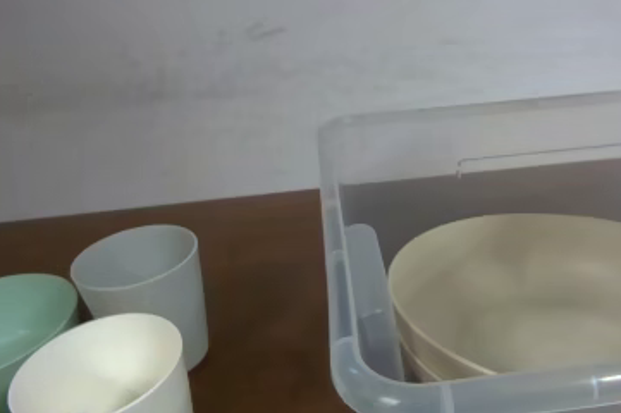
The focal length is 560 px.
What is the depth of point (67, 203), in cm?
60.2
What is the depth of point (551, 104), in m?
0.39
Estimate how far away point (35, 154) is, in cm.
57.2
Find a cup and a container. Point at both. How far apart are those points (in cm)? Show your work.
Cup: at (138, 264), depth ≈ 37.4 cm
Container: at (577, 155), depth ≈ 40.7 cm
Offset across the image ≈ 31.6 cm
Depth offset = 40.7 - 37.4 = 3.3 cm
Distance = √(offset across the image² + depth offset²) = √(31.6² + 3.3²) = 31.8 cm
